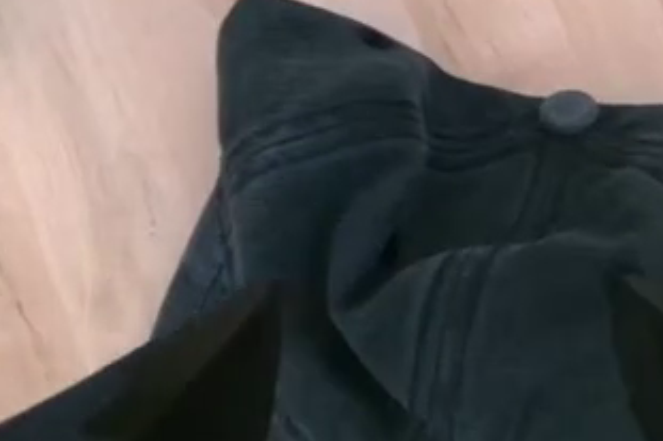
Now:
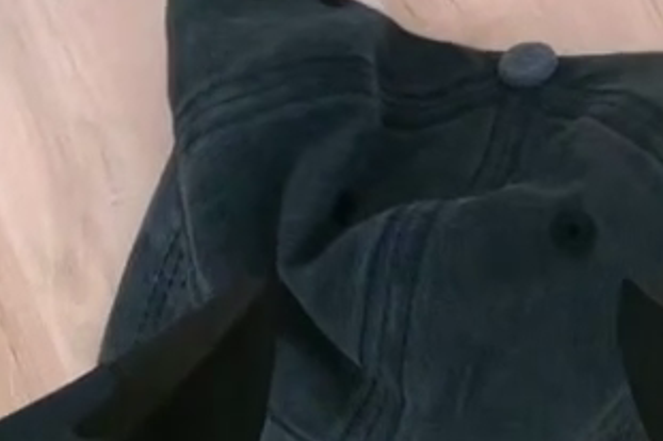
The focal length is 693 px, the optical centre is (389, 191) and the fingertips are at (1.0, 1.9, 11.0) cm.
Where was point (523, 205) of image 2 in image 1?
[577, 254]
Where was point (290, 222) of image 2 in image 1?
[341, 265]
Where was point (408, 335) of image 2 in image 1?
[460, 380]
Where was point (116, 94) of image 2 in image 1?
[158, 128]
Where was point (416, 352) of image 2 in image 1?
[467, 397]
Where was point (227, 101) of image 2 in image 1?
[281, 142]
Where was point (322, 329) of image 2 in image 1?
[372, 373]
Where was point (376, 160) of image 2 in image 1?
[423, 204]
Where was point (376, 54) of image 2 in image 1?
[421, 97]
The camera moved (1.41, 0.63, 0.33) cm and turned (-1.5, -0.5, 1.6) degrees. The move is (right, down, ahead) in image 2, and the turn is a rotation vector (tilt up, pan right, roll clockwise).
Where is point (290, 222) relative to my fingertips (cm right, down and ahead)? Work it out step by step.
Same point in image 1: (341, 265)
Lens distortion: small
With the camera's turn undone = (341, 265) rotated by (1.5, 0.5, -1.6) degrees = (349, 248)
Shift in x = 349 - 290 = 59 px
Pixels from centre = 349 - 389 = -40 px
Depth = (focal length · move right - pixels from centre · move ahead) / shift = (693 · 1.41 - (-40) · 0.33) / 59 = (977.13 - (-13.2)) / 59 = 990.33 / 59 = 16.8 cm
Right of the camera = (x - centre x) · depth / focal length = (290 - 389) · 16.8 / 693 = -2.4 cm
Down from the camera = (y - centre y) · depth / focal length = (222 - 191) · 16.8 / 693 = 0.8 cm
From the fingertips = (right, down, depth) - fingertips = (-2.4, 0.8, 16.8) - (1.0, 1.9, 11.0) = (-3.4, -1.1, 5.8) cm
Between the fingers? no
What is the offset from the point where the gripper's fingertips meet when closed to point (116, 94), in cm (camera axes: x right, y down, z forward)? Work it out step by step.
Same point in image 1: (158, 128)
Lens distortion: small
With the camera's turn undone = (158, 128) rotated by (1.5, 0.5, -1.6) degrees = (162, 116)
Shift in x = 162 - 116 = 46 px
Pixels from centre = 162 - 389 = -227 px
Depth = (focal length · move right - pixels from centre · move ahead) / shift = (693 · 1.41 - (-227) · 0.33) / 46 = (977.13 - (-74.91)) / 46 = 1052.04 / 46 = 22.9 cm
Right of the camera = (x - centre x) · depth / focal length = (116 - 389) · 22.9 / 693 = -9.0 cm
Down from the camera = (y - centre y) · depth / focal length = (94 - 191) · 22.9 / 693 = -3.2 cm
From the fingertips = (right, down, depth) - fingertips = (-9.0, -3.2, 22.9) - (1.0, 1.9, 11.0) = (-10.0, -5.1, 11.9) cm
Between the fingers? no
